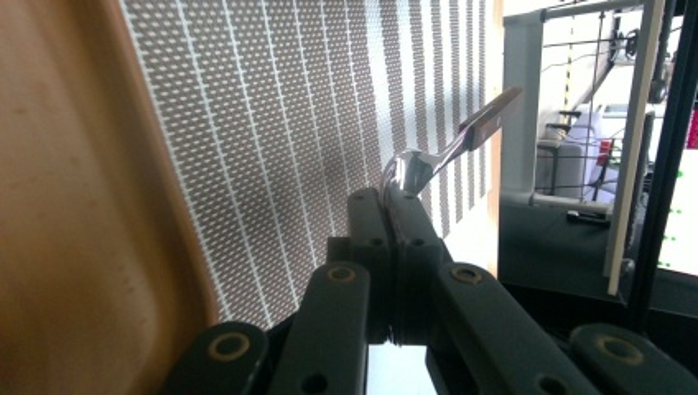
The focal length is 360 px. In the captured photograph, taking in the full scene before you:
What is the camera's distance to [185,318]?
9.0 cm

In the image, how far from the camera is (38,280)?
0.067m

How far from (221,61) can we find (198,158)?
0.026 metres

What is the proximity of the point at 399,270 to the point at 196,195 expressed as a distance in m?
0.056

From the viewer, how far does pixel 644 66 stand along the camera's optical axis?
101.6cm

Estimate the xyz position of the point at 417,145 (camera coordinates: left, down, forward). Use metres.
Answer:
(-0.035, -0.026, 0.184)

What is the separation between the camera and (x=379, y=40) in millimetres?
145

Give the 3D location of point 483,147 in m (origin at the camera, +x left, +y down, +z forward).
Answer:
(-0.102, -0.038, 0.270)

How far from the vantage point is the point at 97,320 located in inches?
2.98

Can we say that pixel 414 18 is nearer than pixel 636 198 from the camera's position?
Yes

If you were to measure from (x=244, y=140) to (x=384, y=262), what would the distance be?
53mm

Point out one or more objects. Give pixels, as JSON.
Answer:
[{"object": "utensil", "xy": [460, 140]}]

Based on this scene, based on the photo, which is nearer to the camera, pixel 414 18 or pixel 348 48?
pixel 348 48

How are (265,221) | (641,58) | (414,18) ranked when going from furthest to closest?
(641,58)
(414,18)
(265,221)

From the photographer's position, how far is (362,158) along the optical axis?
14.8cm

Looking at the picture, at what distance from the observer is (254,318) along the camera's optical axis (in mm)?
117

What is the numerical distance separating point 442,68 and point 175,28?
0.480 ft

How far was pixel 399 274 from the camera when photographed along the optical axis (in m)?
0.082
